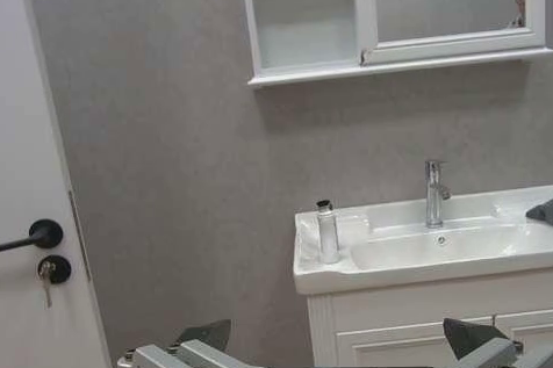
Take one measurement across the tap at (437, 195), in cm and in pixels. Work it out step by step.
True size ≈ 18.9 cm
Edges: (437, 160), (438, 226)
Size in pixels = sqrt((438 - 437)^2 + (226 - 160)^2) = 66 px
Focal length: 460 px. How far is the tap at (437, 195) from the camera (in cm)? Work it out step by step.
Distance = focal length * true size / size in pixels = 460 * 18.9 / 66 = 131.7 cm
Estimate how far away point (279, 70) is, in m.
1.214
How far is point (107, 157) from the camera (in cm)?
131.1
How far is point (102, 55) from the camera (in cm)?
124.9
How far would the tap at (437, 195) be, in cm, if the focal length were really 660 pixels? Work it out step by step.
Distance = focal length * true size / size in pixels = 660 * 18.9 / 66 = 189.0 cm
